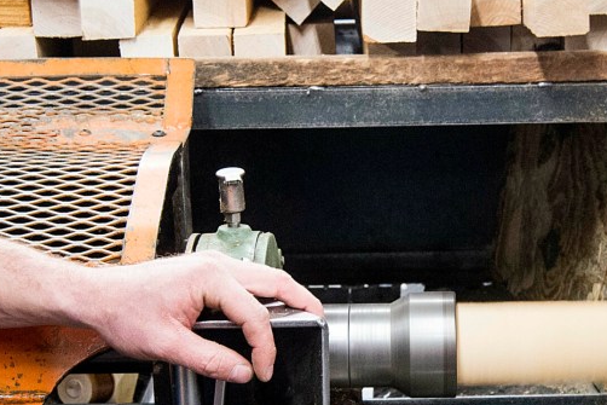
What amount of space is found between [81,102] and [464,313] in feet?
2.82

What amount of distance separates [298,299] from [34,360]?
0.33 metres

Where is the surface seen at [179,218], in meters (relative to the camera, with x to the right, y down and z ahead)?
(-0.24, 0.03, 2.16)

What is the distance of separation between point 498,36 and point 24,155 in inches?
37.9

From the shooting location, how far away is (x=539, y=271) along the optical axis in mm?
2958

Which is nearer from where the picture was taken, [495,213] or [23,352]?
[23,352]

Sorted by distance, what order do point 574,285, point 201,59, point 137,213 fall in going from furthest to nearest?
point 574,285 > point 201,59 > point 137,213

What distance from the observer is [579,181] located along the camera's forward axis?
2.67 m

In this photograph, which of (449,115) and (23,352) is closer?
(23,352)

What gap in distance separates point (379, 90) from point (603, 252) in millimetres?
688

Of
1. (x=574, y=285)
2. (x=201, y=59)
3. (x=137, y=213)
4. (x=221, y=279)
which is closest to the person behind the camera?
(x=221, y=279)

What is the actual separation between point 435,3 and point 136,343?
1.09m

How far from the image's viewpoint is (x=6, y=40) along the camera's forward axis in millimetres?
2237

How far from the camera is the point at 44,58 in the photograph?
2.13 metres

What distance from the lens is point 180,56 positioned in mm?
2207

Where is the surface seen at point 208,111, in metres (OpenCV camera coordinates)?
(-0.18, -0.17, 2.19)

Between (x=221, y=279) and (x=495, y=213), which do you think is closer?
(x=221, y=279)

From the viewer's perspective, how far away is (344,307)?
4.78ft

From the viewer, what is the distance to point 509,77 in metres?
2.17

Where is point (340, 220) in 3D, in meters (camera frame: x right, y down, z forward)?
(0.11, 0.05, 3.28)

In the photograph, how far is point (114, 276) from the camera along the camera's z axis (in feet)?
4.22

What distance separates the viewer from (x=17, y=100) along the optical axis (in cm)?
197

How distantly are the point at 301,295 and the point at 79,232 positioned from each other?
39 cm
